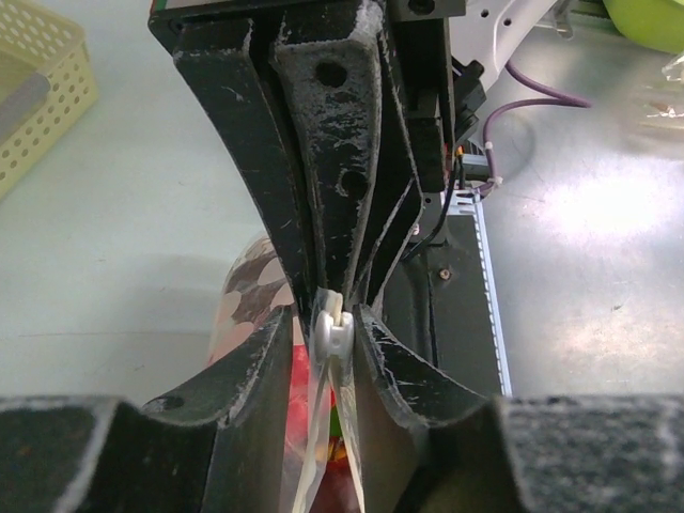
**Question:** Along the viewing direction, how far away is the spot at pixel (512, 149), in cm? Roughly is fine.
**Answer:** Roughly 54 centimetres from the viewpoint.

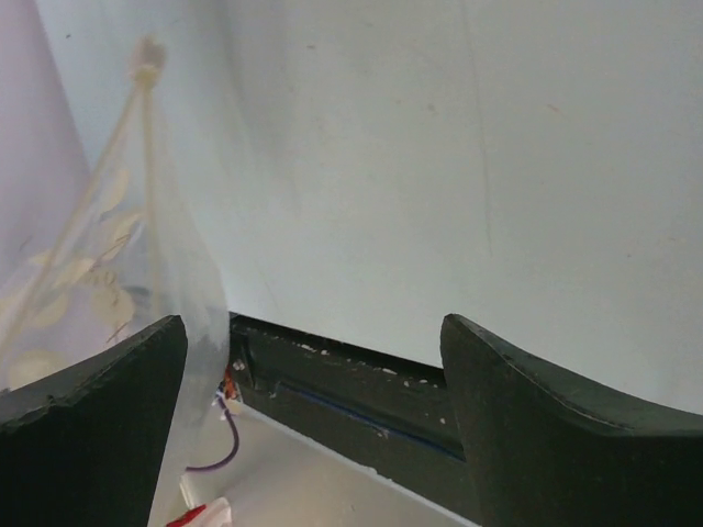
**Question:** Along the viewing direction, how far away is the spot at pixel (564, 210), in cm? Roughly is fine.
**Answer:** Roughly 26 centimetres from the viewpoint.

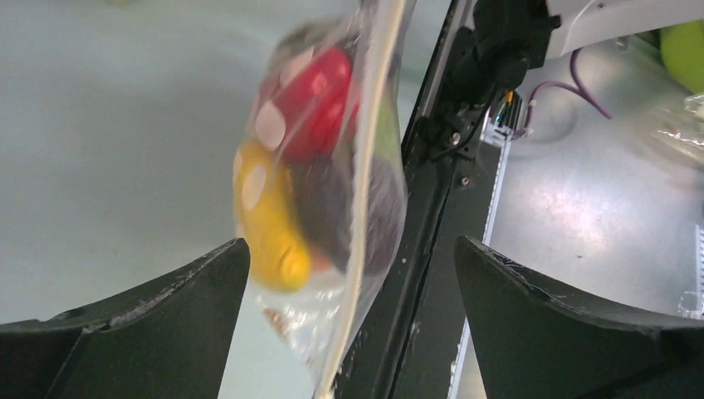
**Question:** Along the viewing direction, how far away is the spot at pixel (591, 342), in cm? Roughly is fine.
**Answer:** Roughly 6 centimetres from the viewpoint.

